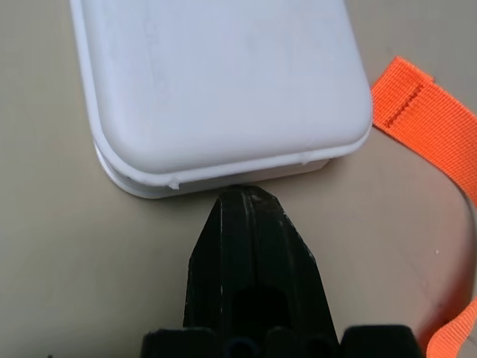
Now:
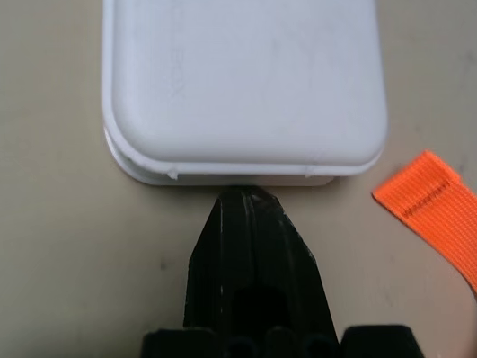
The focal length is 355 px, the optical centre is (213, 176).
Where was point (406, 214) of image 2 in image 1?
[387, 123]
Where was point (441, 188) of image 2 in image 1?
[416, 91]
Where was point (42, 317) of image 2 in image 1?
[50, 261]
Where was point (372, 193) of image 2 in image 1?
hidden
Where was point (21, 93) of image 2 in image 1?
out of view
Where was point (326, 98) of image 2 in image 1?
[289, 5]
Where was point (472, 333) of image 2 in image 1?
[467, 228]
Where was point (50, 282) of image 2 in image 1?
[53, 228]
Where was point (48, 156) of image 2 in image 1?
[31, 111]
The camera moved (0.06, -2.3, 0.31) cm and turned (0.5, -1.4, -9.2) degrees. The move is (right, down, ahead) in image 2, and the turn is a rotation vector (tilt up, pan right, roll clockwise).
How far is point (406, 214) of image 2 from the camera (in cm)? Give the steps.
Same point in image 1: (387, 123)
Lens distortion: small
With the camera's turn undone = (387, 123) rotated by (-0.5, 1.4, 9.2) degrees = (404, 155)
Disparity in y = 155 − 214 = -59 px
Pixels from centre = 155 − 176 = -21 px
Depth = (focal length × move down − pixels from centre × move ahead) / disparity = (355 × (-2.3) − (-21) × 0.31) / (-59) = (-816.5 − (-6.51)) / (-59) = -809.99 / (-59) = 13.7 cm
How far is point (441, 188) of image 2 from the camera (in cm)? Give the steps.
Same point in image 1: (416, 91)
Lens distortion: small
With the camera's turn undone = (416, 91) rotated by (-0.5, 1.4, 9.2) degrees = (438, 128)
Disparity in y = 128 − 188 = -60 px
Pixels from centre = 128 − 176 = -48 px
Depth = (focal length × move down − pixels from centre × move ahead) / disparity = (355 × (-2.3) − (-48) × 0.31) / (-60) = (-816.5 − (-14.88)) / (-60) = -801.62 / (-60) = 13.4 cm
